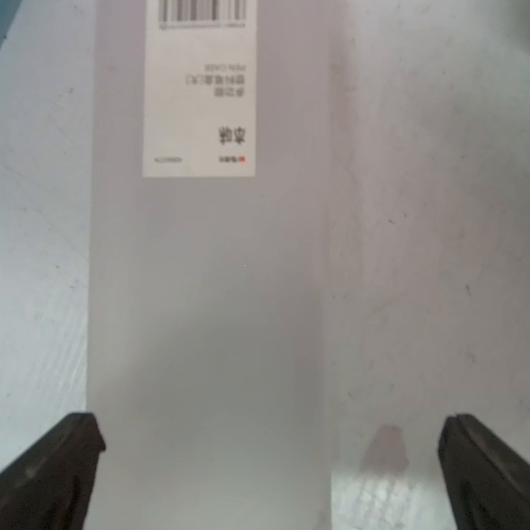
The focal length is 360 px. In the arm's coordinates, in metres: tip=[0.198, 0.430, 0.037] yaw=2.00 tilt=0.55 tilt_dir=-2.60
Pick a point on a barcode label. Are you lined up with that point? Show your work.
Barcode label: at (193, 7)
Spot straight below the gripper: (289, 401)
Offset right in the picture ≈ -0.029 m
Offset up in the picture ≈ 0.118 m
Picture right, in the arm's axes = (cos(yaw), sin(yaw)) = (cos(2.00), sin(2.00)) = (-0.416, 0.909)
Picture up, in the arm's axes = (-sin(yaw), cos(yaw)) = (-0.909, -0.416)
Move = offset right × picture right + offset up × picture up = -0.029 × (-0.416, 0.909) + 0.118 × (-0.909, -0.416) = (-0.095, -0.075) m
New position = tip + move = (0.198, 0.430) + (-0.095, -0.075) = (0.103, 0.355) m
Length of the move = √((-0.095)² + (-0.075)²) = 0.121 m
Lined up (within 0.02 m)? 0.121 ≥ 0.02, so no
